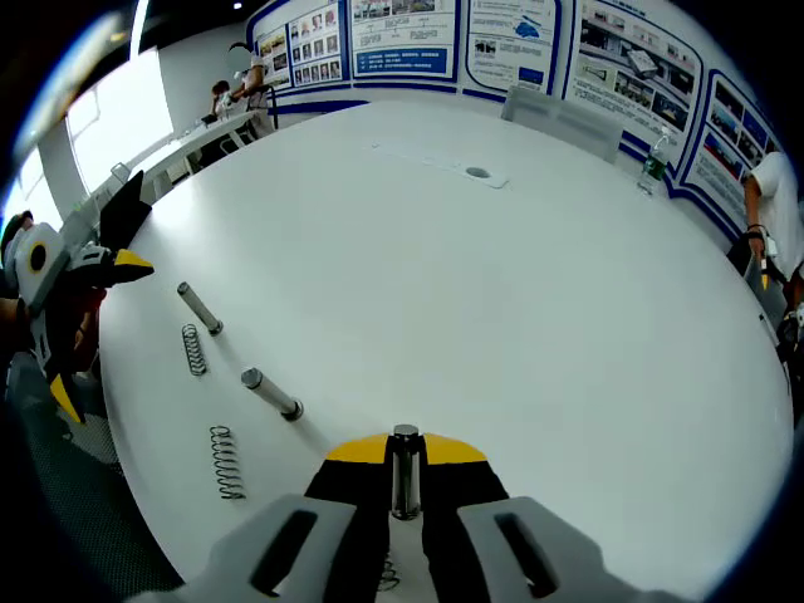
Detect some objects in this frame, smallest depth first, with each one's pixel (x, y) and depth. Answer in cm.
- metal coil spring: [229, 479]; 12.4 cm
- metal coil spring: [197, 364]; 17.1 cm
- gray chair: [591, 132]; 54.9 cm

